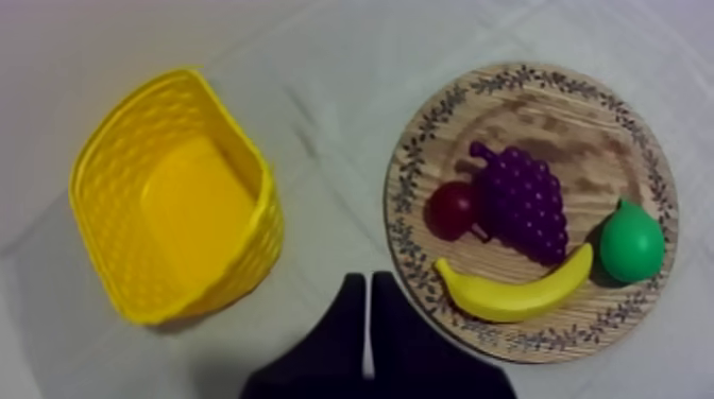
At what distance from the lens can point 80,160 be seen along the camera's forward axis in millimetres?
369

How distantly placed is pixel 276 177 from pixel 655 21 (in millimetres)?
565

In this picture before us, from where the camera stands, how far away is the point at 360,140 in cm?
44.3

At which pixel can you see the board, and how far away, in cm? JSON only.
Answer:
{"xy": [596, 149], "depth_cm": 39.3}

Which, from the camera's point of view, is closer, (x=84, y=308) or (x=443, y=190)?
(x=443, y=190)

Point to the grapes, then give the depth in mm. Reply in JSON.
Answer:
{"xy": [521, 202], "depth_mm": 345}

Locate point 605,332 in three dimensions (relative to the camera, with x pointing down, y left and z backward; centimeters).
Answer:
(12.6, -24.1, -33.2)

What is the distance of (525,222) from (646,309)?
0.169 m

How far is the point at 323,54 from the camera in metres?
0.487

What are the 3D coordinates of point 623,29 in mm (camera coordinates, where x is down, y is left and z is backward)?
(-236, -361, -433)

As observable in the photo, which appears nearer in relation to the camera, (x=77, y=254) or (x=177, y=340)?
(x=177, y=340)

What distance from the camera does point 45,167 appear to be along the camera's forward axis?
0.448m

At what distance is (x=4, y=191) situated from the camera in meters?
0.420

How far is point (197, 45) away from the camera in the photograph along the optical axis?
0.477 metres

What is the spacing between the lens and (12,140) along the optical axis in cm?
38.6

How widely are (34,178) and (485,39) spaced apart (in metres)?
0.634

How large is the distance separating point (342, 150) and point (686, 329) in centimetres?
43.3

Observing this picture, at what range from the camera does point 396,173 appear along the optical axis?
1.360 ft

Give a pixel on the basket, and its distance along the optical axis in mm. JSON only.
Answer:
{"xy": [174, 239], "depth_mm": 440}
